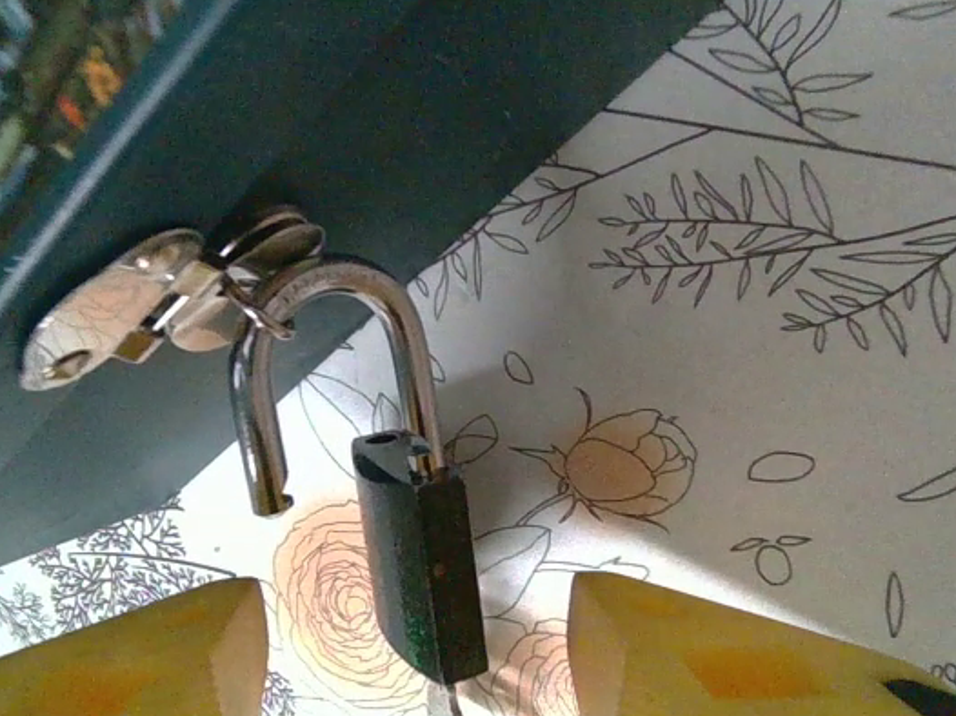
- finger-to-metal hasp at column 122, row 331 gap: 54mm
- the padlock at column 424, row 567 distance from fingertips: 6mm
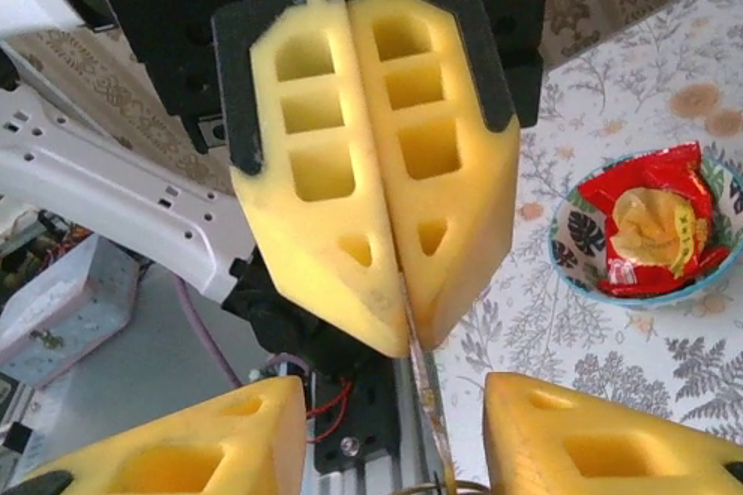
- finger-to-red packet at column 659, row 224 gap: 337mm
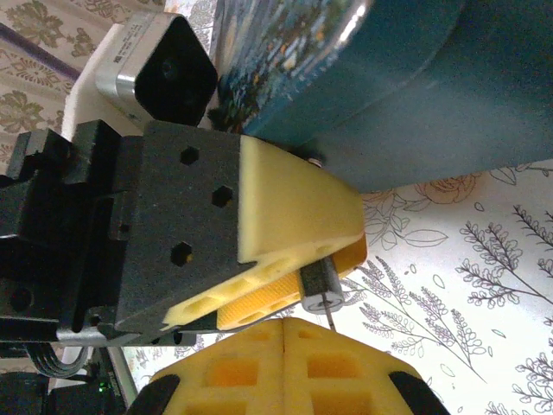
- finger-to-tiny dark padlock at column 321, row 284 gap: 18mm
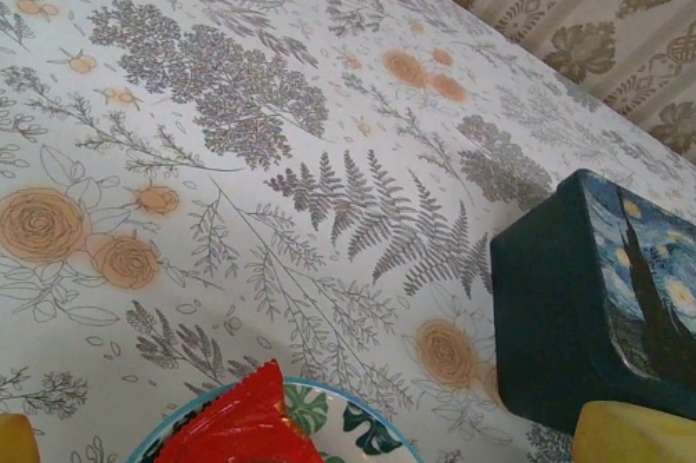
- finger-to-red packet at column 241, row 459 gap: 95mm
